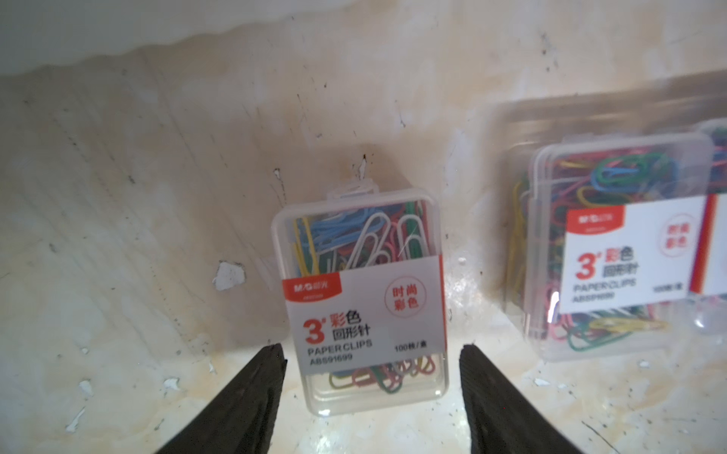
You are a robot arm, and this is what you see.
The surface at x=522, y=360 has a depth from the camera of 11.6 centimeters.
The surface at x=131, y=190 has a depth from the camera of 9.2 centimeters.
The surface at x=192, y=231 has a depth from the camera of 9.7 centimeters.
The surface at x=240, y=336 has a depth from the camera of 10.7 centimeters.
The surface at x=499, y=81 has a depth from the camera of 9.1 centimeters.
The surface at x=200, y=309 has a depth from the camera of 10.3 centimeters.
